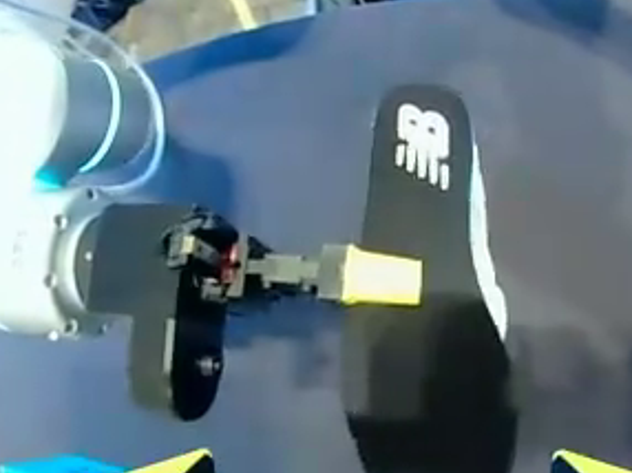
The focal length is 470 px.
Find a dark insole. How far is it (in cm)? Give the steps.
Location: (425, 381)
Edge pixels: (346, 324), (484, 305)
Size in pixels = sqrt((484 - 346)**2 + (324 - 305)**2) = 139 px
Actual size ~ 7.0 cm
Depth = focal length * actual size / size in pixels = 470 * 7.0 / 139 = 23.7 cm
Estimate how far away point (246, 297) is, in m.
0.226
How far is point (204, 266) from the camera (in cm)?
20.7
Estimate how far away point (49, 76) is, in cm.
23.6
